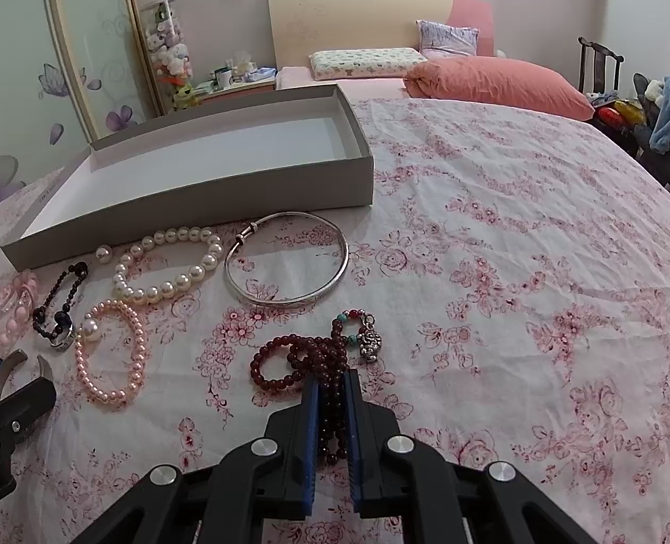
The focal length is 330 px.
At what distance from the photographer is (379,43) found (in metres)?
1.766

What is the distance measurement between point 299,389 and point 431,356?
57mm

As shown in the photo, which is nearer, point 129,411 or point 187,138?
point 129,411

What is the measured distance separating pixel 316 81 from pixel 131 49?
127.2cm

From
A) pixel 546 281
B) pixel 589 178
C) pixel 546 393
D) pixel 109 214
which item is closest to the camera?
pixel 546 393

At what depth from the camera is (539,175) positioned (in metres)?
0.241

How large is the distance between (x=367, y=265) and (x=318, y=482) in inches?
4.32

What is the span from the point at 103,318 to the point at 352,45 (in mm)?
2216

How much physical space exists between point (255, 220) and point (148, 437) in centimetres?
14.3

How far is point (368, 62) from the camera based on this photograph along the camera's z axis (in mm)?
1530

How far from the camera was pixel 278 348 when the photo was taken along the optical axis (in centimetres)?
14.1

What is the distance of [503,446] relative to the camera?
10.2 cm

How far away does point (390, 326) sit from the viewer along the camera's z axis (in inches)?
5.72

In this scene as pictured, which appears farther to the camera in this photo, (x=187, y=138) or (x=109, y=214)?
(x=187, y=138)

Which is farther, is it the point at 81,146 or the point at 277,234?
the point at 81,146

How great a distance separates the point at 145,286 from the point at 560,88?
1435 mm

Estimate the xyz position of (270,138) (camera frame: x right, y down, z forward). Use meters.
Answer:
(-0.063, -0.133, 0.303)

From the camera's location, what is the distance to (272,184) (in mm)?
189

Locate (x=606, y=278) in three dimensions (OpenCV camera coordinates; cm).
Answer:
(17.2, 0.0, 15.7)

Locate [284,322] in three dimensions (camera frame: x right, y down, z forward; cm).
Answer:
(-2.3, 2.3, 15.1)

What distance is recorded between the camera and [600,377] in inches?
4.49

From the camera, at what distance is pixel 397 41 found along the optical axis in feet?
5.765

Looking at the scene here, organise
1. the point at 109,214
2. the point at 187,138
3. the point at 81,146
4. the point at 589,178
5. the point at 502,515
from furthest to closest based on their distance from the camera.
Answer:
the point at 81,146 > the point at 187,138 > the point at 589,178 > the point at 109,214 > the point at 502,515
